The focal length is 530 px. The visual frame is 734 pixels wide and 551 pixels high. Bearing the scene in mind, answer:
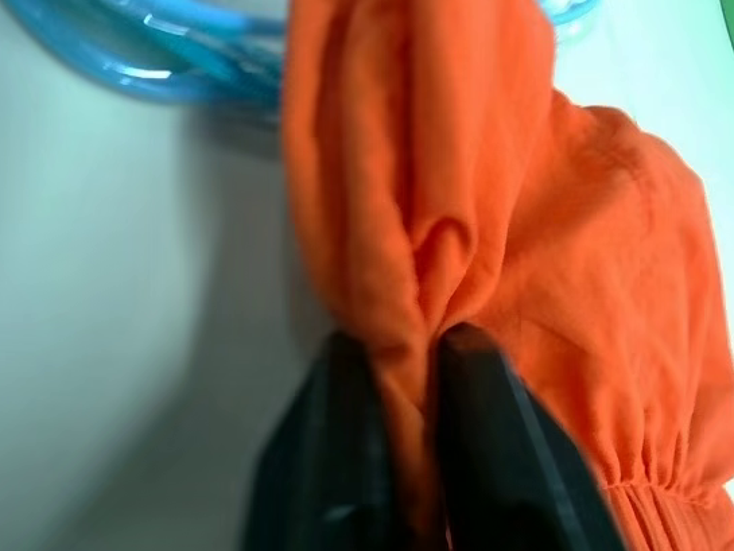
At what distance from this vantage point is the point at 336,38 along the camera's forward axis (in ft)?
0.25

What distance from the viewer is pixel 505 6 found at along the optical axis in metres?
0.09

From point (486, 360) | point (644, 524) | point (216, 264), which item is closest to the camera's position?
point (486, 360)

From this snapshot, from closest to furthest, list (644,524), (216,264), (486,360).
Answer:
(486,360)
(216,264)
(644,524)

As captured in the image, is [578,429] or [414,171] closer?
[414,171]

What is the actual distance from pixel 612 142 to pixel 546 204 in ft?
0.12

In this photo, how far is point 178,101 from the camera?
9.3 centimetres

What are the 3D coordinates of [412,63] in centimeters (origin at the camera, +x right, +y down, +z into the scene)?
(0.6, -2.9, 7.3)

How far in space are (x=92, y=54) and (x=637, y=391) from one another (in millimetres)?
125

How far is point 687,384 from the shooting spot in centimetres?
14.0

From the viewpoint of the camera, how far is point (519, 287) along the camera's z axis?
0.11 metres

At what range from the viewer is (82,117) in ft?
0.27

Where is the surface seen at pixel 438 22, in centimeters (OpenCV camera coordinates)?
(1.0, -3.4, 7.2)

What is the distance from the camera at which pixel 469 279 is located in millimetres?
82

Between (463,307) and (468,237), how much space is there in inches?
0.44

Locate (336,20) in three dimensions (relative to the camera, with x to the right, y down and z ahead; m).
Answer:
(-0.004, -0.037, 0.077)

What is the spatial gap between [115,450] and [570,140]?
0.393ft

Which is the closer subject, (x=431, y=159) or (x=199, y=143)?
(x=431, y=159)

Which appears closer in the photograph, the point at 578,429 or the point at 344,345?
the point at 344,345

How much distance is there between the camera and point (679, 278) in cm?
14.3

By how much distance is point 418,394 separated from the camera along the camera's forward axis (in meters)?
0.07

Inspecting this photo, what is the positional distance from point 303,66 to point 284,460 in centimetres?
5.3
